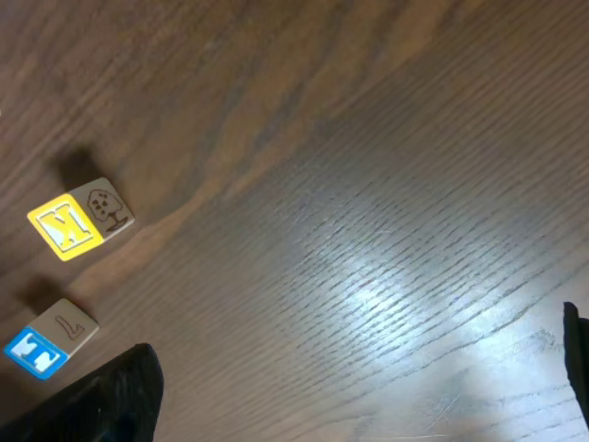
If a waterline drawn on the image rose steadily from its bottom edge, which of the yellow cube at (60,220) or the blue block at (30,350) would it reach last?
the yellow cube
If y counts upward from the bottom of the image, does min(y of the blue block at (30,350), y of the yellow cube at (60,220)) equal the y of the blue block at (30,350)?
yes
